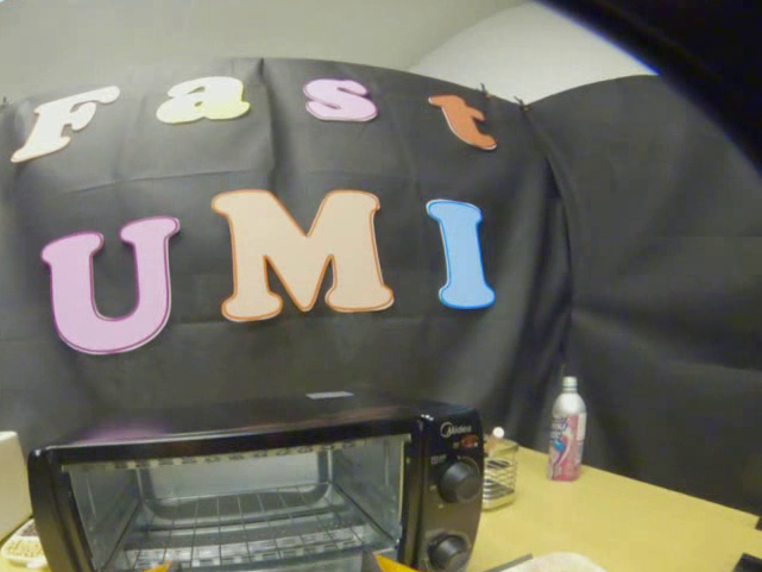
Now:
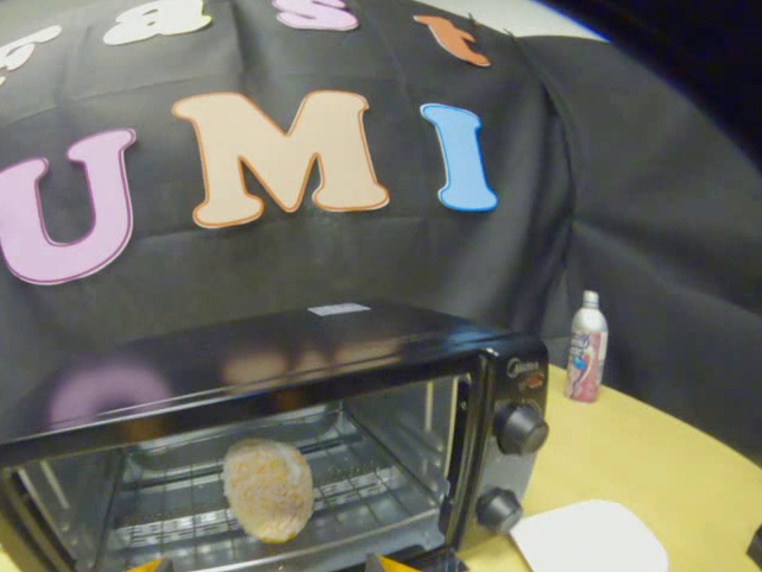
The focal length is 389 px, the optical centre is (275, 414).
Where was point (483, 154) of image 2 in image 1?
[483, 249]
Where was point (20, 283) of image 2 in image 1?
[67, 348]
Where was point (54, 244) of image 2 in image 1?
[100, 317]
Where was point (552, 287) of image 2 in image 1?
[549, 380]
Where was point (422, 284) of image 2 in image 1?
[421, 382]
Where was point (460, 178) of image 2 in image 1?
[460, 277]
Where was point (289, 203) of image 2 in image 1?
[304, 303]
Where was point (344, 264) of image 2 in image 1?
[349, 359]
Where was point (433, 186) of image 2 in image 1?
[434, 284]
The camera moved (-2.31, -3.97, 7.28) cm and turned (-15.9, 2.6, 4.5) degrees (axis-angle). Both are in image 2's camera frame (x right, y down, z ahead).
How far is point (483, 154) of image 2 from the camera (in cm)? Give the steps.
In image 1: (483, 249)
Lens distortion: too large to triangulate
Depth ≈ 54.1 cm
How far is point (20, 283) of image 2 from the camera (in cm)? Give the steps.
In image 1: (67, 348)
Lens distortion: too large to triangulate
Depth ≈ 52.4 cm
